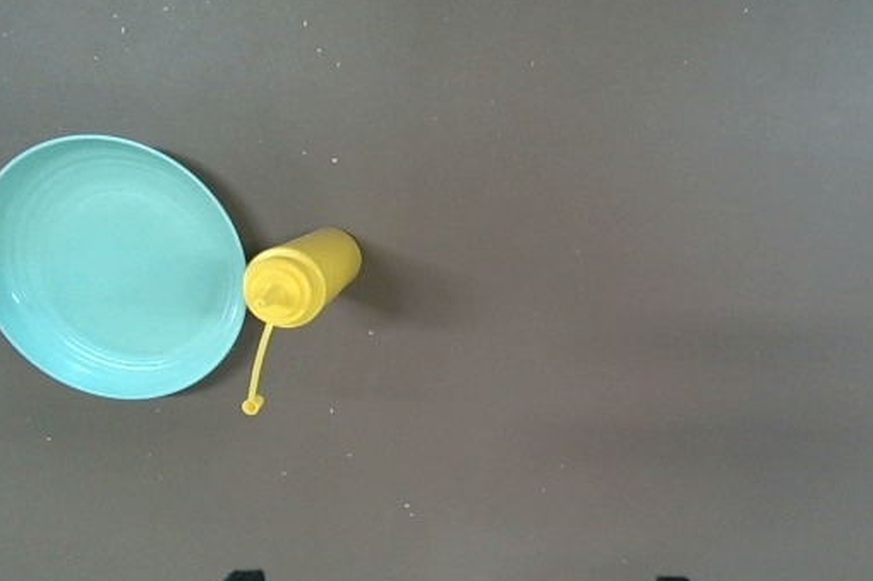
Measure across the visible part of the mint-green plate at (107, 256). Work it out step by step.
True span ≈ 19.6 cm
Edge pixels: (108, 137), (108, 396)
Span in pixels = 396 - 137 = 259 px
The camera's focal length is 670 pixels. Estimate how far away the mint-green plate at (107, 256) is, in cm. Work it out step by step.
Depth = focal length × true span / span in pixels = 670 × 19.6 / 259 = 50.7 cm
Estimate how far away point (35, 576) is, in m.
0.586
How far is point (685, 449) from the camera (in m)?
0.575
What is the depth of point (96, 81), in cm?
47.6
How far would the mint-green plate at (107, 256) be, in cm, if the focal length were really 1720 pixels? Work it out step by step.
Depth = focal length × true span / span in pixels = 1720 × 19.6 / 259 = 130.2 cm
